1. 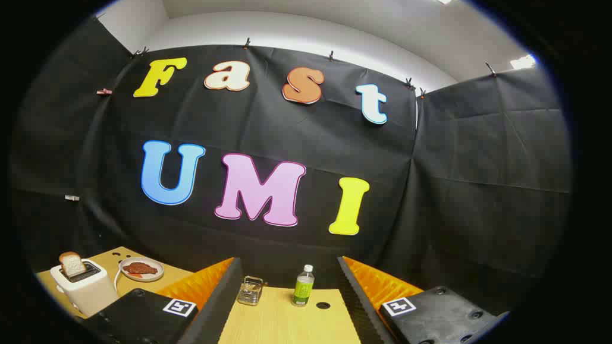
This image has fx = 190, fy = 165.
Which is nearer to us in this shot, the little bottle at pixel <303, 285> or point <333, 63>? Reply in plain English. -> Should be the little bottle at pixel <303, 285>.
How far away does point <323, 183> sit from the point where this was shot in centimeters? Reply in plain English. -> Maybe 85.7 cm.
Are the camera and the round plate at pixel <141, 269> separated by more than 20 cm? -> Yes.
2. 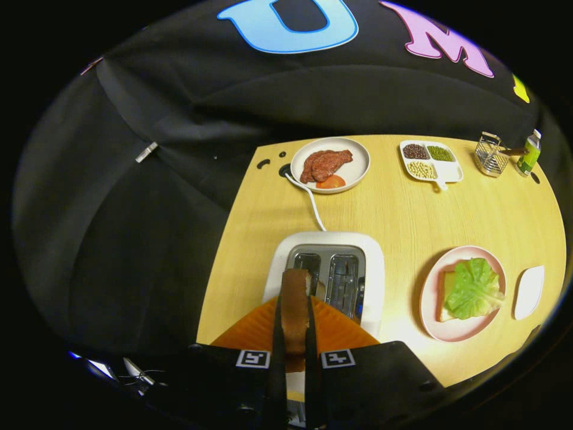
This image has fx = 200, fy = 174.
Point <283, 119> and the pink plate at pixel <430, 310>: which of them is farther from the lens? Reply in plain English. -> Probably point <283, 119>.
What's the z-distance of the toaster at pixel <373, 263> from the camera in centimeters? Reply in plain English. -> The toaster at pixel <373, 263> sits about 17.3 cm away.
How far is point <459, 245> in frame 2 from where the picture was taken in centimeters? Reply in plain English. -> It's 26.8 cm away.
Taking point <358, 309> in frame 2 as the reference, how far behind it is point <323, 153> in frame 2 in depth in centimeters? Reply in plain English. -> It's 34.6 cm deeper.
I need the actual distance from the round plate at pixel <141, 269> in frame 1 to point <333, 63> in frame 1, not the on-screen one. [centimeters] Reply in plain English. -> Around 150.6 cm, point to point.
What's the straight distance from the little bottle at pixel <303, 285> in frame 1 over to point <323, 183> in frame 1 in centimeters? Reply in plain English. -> ~49.2 cm
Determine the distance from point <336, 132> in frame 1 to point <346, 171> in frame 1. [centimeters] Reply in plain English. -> About 21.3 cm apart.
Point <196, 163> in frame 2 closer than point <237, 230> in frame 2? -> No.
